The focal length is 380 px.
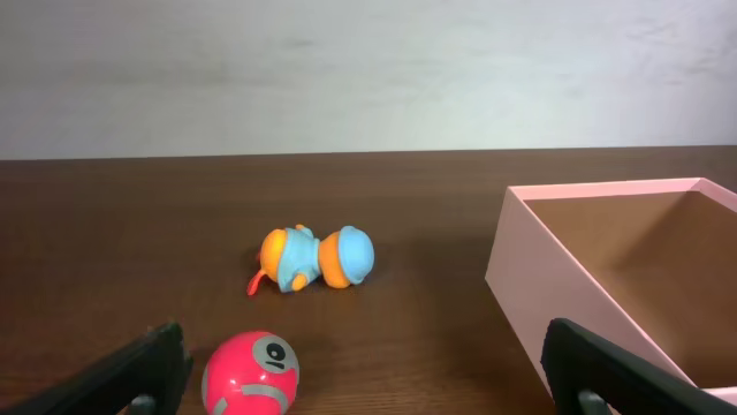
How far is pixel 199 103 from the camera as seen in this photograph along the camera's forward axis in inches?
22.30

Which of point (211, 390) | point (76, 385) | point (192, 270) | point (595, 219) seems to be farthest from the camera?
point (192, 270)

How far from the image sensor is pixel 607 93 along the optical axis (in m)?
0.623

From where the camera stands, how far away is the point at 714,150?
66.7 cm

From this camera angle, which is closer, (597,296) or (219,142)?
(597,296)

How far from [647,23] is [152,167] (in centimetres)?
79.3

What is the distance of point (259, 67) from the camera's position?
55.0cm

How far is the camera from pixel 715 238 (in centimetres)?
31.8

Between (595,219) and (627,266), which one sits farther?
(627,266)

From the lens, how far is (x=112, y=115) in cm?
56.2

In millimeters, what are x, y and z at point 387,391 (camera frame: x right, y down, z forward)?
(13, 130, 264)

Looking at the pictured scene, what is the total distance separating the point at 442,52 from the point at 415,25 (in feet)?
0.190

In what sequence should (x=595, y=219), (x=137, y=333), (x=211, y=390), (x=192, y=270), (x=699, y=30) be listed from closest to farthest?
(x=211, y=390) < (x=137, y=333) < (x=595, y=219) < (x=192, y=270) < (x=699, y=30)

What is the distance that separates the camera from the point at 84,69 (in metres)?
0.526

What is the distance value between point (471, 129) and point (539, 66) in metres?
0.141

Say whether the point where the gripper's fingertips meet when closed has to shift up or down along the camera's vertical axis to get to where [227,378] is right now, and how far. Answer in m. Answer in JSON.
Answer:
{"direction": "down", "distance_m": 0.063}

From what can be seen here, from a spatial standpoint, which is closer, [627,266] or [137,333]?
[137,333]

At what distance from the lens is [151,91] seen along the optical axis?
55.1cm

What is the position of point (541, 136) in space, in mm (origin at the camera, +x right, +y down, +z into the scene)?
(301, -126, 651)

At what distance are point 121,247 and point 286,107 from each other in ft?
0.996

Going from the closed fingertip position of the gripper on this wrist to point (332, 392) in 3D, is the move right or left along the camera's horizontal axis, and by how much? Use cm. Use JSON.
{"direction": "left", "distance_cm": 2.5}

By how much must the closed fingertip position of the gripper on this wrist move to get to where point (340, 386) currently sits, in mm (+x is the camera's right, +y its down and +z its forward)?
(-20, 94, 172)

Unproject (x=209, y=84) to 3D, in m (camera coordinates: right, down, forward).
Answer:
(-0.239, -0.184, 0.554)

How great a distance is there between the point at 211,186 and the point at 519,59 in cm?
50.1

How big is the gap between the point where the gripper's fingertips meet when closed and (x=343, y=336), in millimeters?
223

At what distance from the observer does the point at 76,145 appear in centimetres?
58.0

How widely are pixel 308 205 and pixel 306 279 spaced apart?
0.532 ft
